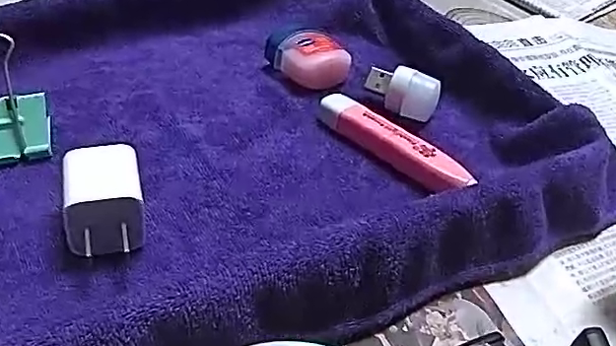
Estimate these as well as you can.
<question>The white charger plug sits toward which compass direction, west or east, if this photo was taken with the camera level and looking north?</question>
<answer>west</answer>
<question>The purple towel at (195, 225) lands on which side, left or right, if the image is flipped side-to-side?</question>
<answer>right</answer>
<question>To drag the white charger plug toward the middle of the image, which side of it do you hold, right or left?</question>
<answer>right</answer>
